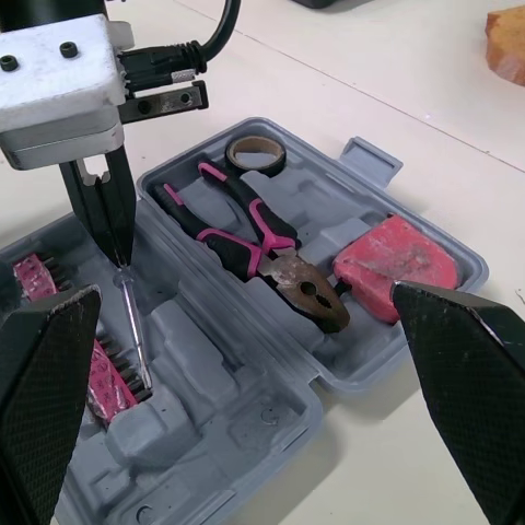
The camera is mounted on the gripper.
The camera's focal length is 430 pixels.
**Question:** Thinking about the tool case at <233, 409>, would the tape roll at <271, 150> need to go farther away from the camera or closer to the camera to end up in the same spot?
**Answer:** closer

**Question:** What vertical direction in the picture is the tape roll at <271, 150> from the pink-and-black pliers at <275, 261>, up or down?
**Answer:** up

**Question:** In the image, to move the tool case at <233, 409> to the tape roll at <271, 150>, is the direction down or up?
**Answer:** up

